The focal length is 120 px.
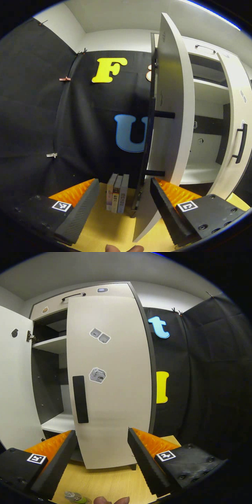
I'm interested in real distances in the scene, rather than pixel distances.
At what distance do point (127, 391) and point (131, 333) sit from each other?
0.218 meters

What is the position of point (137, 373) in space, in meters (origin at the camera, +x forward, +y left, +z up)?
(0.360, -0.038, 0.014)

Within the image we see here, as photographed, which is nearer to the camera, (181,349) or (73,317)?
(73,317)

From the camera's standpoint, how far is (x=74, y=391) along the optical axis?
320 mm

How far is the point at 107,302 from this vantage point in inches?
13.49

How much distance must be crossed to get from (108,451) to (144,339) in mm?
496

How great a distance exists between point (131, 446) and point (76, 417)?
0.932ft

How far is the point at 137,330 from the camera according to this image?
1.165 ft

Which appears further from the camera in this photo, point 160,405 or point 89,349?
point 160,405

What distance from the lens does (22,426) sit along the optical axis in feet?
0.823

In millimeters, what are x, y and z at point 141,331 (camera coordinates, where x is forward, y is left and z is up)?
(356, -61, 178)

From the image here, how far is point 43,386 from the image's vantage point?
1.477 feet

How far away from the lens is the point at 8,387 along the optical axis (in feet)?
0.718

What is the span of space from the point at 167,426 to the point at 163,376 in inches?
23.12

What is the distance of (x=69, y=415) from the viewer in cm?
59.9

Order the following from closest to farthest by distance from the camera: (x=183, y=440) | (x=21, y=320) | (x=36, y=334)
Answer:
(x=21, y=320)
(x=36, y=334)
(x=183, y=440)

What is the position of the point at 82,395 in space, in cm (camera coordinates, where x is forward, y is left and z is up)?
(32.4, 13.2, -6.1)

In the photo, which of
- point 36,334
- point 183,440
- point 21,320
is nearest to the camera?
point 21,320

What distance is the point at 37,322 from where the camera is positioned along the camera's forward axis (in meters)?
0.357

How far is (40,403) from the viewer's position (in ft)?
1.346

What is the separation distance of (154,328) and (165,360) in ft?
1.232

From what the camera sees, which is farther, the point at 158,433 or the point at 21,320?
the point at 158,433

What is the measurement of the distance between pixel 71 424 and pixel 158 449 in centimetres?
52.7
